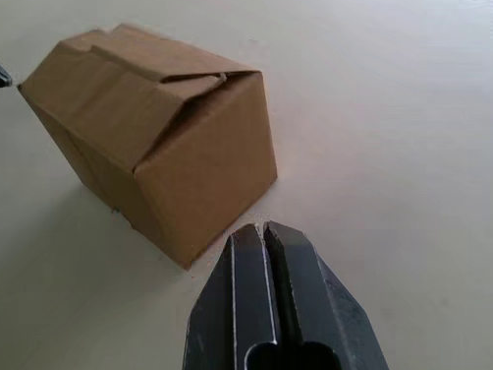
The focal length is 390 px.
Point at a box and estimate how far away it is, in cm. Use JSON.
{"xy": [158, 120], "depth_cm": 14.3}
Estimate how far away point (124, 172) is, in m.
0.142
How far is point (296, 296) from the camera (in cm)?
6.5
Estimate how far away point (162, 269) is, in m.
0.189
